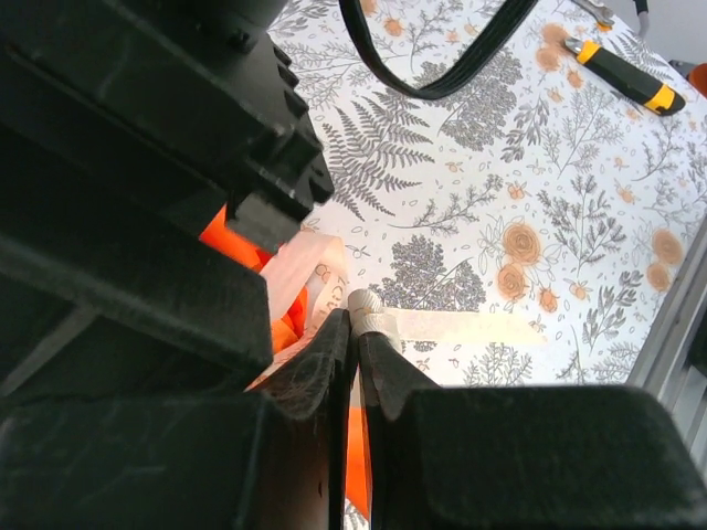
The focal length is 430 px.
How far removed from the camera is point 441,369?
33.4 centimetres

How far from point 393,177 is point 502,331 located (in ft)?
0.525

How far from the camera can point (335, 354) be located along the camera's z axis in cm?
10.4

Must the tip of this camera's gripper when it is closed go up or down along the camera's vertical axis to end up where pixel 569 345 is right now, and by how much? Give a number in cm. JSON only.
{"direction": "down", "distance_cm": 5.0}

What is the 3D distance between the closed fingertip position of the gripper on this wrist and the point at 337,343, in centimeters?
4.0

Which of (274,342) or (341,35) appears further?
(341,35)

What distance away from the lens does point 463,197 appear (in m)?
0.391

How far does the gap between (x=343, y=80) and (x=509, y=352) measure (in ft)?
0.922

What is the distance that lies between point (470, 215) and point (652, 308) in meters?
0.206

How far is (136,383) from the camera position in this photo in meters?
0.083

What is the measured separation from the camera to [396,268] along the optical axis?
35.0 centimetres

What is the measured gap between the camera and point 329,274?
0.288 meters

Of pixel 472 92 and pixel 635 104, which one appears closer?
pixel 472 92

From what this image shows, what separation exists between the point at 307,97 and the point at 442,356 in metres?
0.247

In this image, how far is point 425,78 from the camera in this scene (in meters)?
0.422

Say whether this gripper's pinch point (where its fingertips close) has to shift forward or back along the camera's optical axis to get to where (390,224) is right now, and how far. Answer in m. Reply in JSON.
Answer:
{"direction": "forward", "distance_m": 0.212}

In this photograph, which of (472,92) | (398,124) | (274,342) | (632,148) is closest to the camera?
(274,342)

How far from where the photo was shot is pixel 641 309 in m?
0.410

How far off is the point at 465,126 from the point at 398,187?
10.7 centimetres

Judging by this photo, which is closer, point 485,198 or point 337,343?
point 337,343

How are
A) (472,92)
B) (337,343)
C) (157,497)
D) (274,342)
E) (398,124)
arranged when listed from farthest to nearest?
(472,92), (398,124), (274,342), (337,343), (157,497)

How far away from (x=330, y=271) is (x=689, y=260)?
0.404 meters

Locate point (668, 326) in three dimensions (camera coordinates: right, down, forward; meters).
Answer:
(0.309, 0.058, 0.414)

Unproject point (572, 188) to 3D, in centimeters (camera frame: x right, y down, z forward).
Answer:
(22.6, -7.8, 43.4)

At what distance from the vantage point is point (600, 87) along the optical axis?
1.627 ft

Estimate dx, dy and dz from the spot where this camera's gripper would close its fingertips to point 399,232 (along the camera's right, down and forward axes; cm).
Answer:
(4.0, -4.7, 21.2)

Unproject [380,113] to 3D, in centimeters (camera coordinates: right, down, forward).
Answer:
(2.9, -14.0, 39.5)
